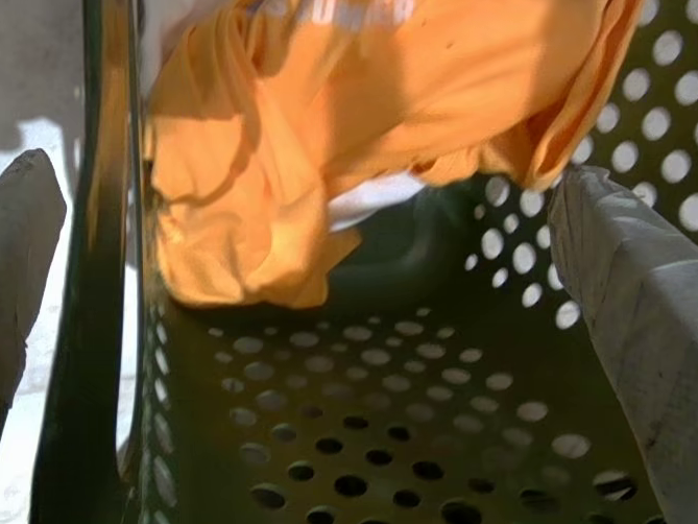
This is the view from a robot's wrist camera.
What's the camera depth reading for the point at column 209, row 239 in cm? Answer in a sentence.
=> The point at column 209, row 239 sits about 33.3 cm away.
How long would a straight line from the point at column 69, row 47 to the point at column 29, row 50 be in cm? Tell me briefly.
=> Roughly 2.5 cm in a straight line.
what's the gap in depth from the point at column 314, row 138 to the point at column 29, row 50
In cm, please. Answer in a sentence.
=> Depth difference is 8.5 cm.
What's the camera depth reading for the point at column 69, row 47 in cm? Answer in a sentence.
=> That's 40.4 cm.
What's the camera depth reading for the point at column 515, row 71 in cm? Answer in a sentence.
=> It's about 29.9 cm away.
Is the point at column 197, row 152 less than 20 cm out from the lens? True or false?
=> False.
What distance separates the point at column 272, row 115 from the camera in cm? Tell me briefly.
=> Somewhere near 29.7 cm.
